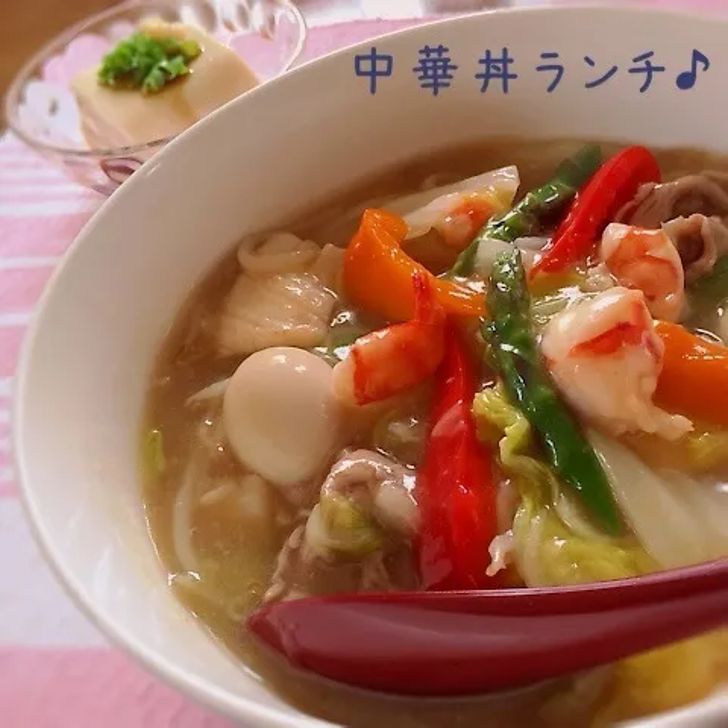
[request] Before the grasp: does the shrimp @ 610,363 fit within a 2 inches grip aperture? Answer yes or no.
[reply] Yes.
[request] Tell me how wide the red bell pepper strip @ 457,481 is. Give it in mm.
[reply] I'd estimate 17 millimetres.
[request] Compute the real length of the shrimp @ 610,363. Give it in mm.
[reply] That's around 36 millimetres.
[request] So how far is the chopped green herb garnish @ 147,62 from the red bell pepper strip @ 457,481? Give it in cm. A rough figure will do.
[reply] My estimate is 23 centimetres.
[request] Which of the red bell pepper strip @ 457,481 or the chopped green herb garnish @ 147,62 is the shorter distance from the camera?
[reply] The red bell pepper strip is in front.
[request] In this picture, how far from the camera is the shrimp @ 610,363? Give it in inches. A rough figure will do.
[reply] 13 inches or so.
